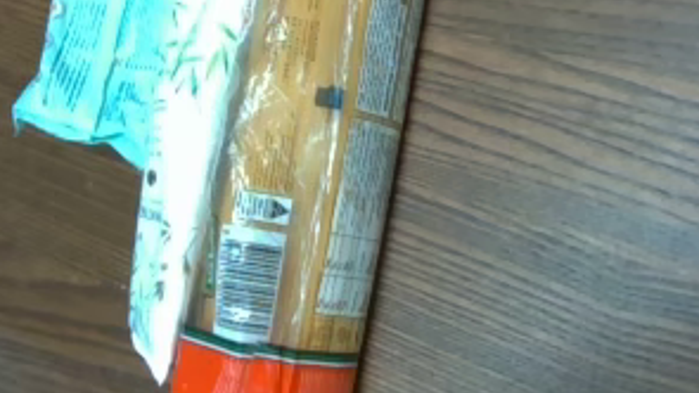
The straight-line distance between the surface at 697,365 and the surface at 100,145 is 30.5 centimeters.
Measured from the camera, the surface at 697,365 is 28.6 centimeters away.
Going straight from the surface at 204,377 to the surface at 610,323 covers 15.9 centimeters.
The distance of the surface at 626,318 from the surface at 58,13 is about 30.5 centimeters.
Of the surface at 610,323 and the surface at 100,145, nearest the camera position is the surface at 610,323.
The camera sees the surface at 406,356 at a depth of 33.2 centimeters.
